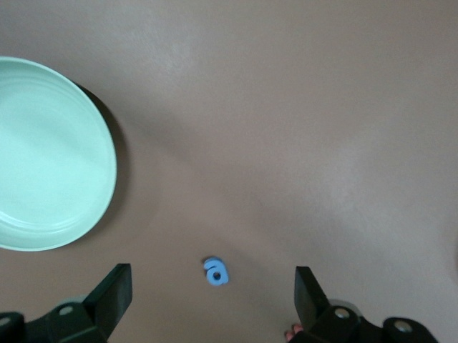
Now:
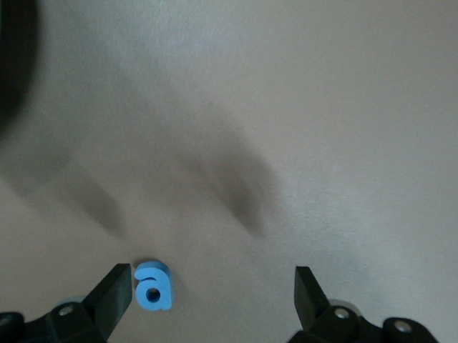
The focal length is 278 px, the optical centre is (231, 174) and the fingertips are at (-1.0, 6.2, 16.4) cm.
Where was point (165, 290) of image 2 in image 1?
[223, 272]
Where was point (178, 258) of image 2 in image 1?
[226, 252]
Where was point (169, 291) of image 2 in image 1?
[225, 272]
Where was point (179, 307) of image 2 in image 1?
[233, 281]
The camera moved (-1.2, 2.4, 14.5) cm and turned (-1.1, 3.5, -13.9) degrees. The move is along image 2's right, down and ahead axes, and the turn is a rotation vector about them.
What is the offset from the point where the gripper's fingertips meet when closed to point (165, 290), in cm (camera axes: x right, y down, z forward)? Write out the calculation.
Match in image 1: (223, 272)
Lens distortion: small
Without the rotation = (223, 272) rotated by (1.1, -3.5, 13.9) degrees = (184, 260)
Parallax in y = 260 - 290 = -30 px
Pixels from centre = 260 - 174 = 86 px
Depth = (focal length × move down - pixels from centre × move ahead) / parallax = (278 × 2.4 - 86 × 14.5) / (-30) = (667.2 - 1247) / (-30) = -579.8 / (-30) = 19.3 cm
Right of the camera = (x - centre x) × depth / focal length = (165 - 231) × 19.3 / 278 = -4.6 cm
Down from the camera = (y - centre y) × depth / focal length = (290 - 174) × 19.3 / 278 = 8.1 cm
From the fingertips = (right, down, depth) - fingertips = (-4.6, 8.1, 19.3) - (-1.0, 6.2, 16.4) = (-3.6, 1.9, 2.9) cm
Would the fingertips close on that exact spot? no
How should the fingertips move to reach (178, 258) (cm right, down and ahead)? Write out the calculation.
Match in image 1: (226, 252)
Lens distortion: small
Without the rotation = (226, 252) rotated by (1.1, -3.5, 13.9) degrees = (191, 241)
Parallax in y = 241 - 258 = -17 px
Pixels from centre = 241 - 174 = 67 px
Depth = (focal length × move down - pixels from centre × move ahead) / parallax = (278 × 2.4 - 67 × 14.5) / (-17) = (667.2 - 971.5) / (-17) = -304.3 / (-17) = 17.9 cm
Right of the camera = (x - centre x) × depth / focal length = (178 - 231) × 17.9 / 278 = -3.4 cm
Down from the camera = (y - centre y) × depth / focal length = (258 - 174) × 17.9 / 278 = 5.4 cm
From the fingertips = (right, down, depth) - fingertips = (-3.4, 5.4, 17.9) - (-1.0, 6.2, 16.4) = (-2.4, -0.8, 1.5) cm
Would the fingertips close on that exact spot? no
